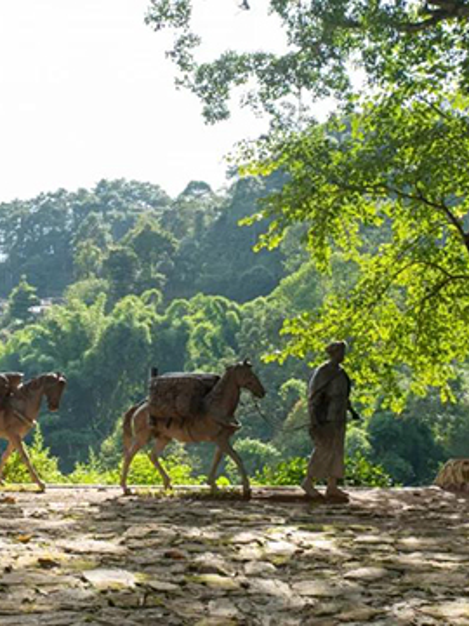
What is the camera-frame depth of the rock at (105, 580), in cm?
646.9
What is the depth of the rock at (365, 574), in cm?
680.1
